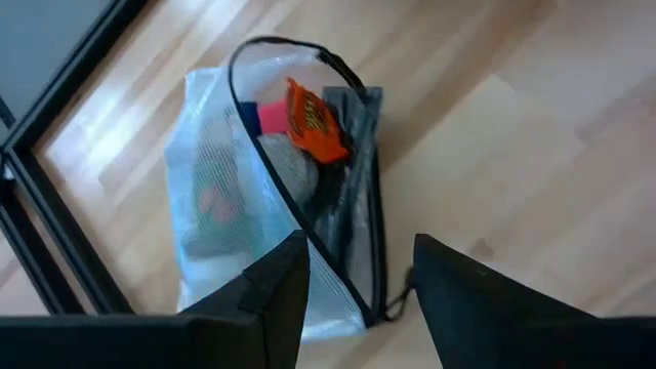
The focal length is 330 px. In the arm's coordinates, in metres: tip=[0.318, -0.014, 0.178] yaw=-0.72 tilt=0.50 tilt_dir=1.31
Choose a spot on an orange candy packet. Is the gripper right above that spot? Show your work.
Orange candy packet: pixel (313, 131)
Going straight down, the gripper lands at: (393, 229)
Error right in the picture ≈ -0.056 m
Error up in the picture ≈ 0.075 m
Picture right, in the arm's axes = (cos(yaw), sin(yaw)) = (cos(-0.72), sin(-0.72)) = (0.752, -0.659)
Picture up, in the arm's axes = (-sin(yaw), cos(yaw)) = (0.659, 0.752)
Move = error right * picture right + error up * picture up = -0.056 * (0.752, -0.659) + 0.075 * (0.659, 0.752) = (0.007, 0.093) m
Goal = tip + move = (0.318, -0.014) + (0.007, 0.093) = (0.325, 0.079) m
Length of the move = sqrt(0.007^2 + 0.093^2) = 0.093 m
Lined up (within 0.02 m)? 0.093 >= 0.02, so no
